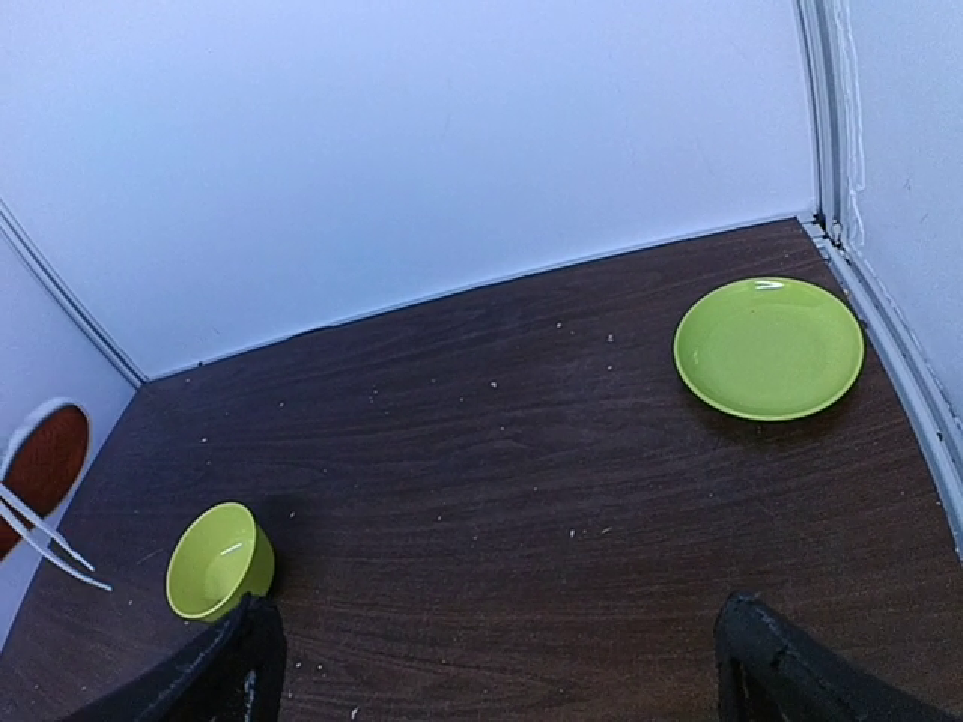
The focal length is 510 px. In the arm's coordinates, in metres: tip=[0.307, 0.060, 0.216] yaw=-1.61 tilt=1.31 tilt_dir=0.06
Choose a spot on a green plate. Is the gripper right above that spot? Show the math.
Green plate: pixel (768, 346)
Spot straight below the gripper: below the picture
Gap right in the picture ≈ 0.151 m
Gap up in the picture ≈ 0.235 m
Picture right, in the arm's axes = (cos(yaw), sin(yaw)) = (cos(-1.61), sin(-1.61)) = (-0.039, -0.999)
Picture up, in the arm's axes = (-sin(yaw), cos(yaw)) = (0.999, -0.039)
Move = gap right * picture right + gap up * picture up = 0.151 * (-0.039, -0.999) + 0.235 * (0.999, -0.039) = (0.229, -0.160) m
Goal = tip + move = (0.307, 0.060) + (0.229, -0.160) = (0.536, -0.100) m
Distance to move = sqrt(0.229^2 + (-0.160)^2) = 0.279 m
Lined up (within 0.02 m)? 0.279 >= 0.02, so no
